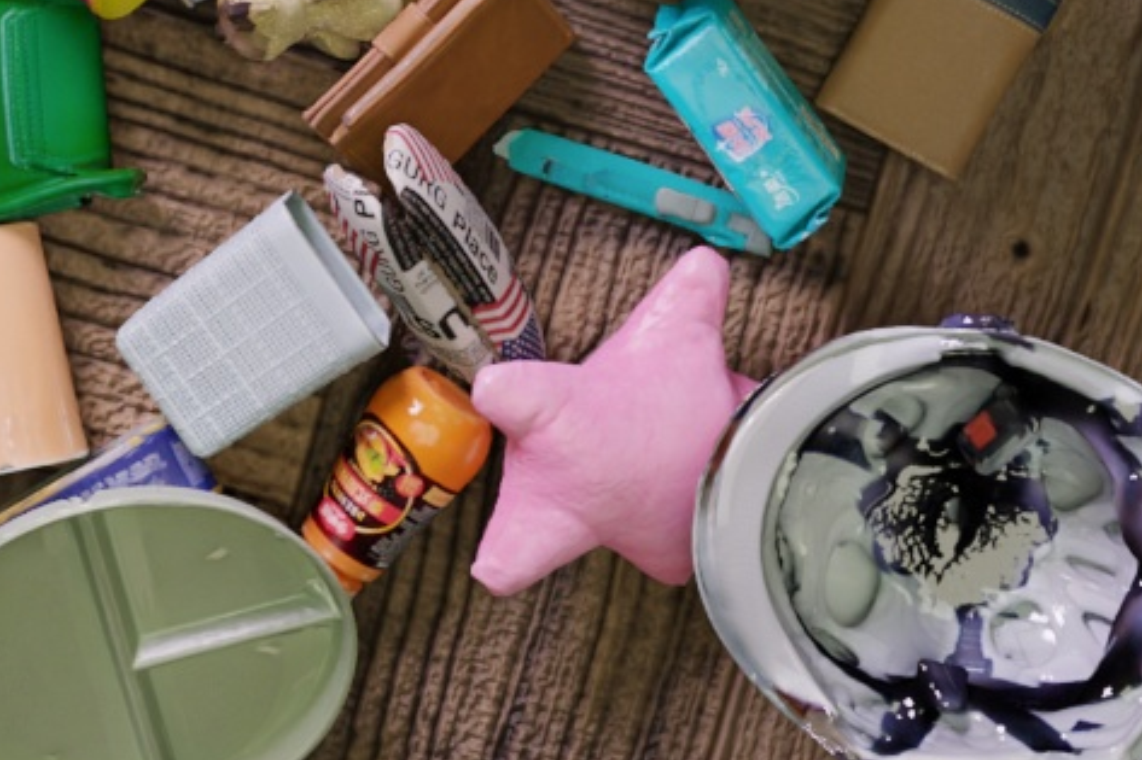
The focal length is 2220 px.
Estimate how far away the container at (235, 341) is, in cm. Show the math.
Edge pixels: (155, 402), (348, 261)
Actual size across the line of sight ≈ 12.2 cm
Size in pixels = √((348 − 155)² + (402 − 261)²) = 239 px
Distance from the camera = focal length × actual size / size in pixels = 2220 × 12.2 / 239 = 113.3 cm
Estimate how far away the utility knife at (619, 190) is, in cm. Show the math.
Edge pixels: (499, 140), (771, 241)
Actual size across the line of sight ≈ 15.3 cm
Size in pixels = √((771 − 499)² + (241 − 140)²) = 290 px
Distance from the camera = focal length × actual size / size in pixels = 2220 × 15.3 / 290 = 117.1 cm
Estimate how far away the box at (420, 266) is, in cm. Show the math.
Edge pixels: (388, 127), (540, 359)
Actual size across the line of sight ≈ 13.9 cm
Size in pixels = √((540 − 388)² + (359 − 127)²) = 277 px
Distance from the camera = focal length × actual size / size in pixels = 2220 × 13.9 / 277 = 111.4 cm
